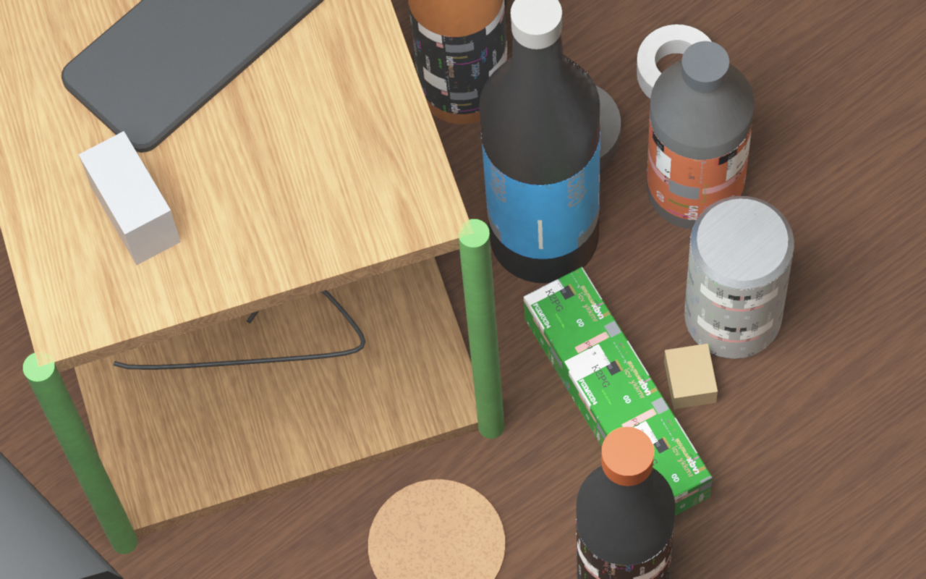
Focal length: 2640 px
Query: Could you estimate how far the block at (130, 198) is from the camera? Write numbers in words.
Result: One hundred forty-seven centimetres
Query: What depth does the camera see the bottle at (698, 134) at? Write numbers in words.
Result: One hundred seventy-one centimetres
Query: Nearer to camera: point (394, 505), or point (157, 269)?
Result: Point (157, 269)
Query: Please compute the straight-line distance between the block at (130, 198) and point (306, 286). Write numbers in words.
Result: Eleven centimetres
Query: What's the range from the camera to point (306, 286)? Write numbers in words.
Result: One hundred forty-nine centimetres
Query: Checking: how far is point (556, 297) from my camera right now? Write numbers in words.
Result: One hundred seventy-six centimetres
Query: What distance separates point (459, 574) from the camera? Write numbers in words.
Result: One hundred seventy-two centimetres
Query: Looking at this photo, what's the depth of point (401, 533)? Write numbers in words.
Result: One hundred seventy-four centimetres
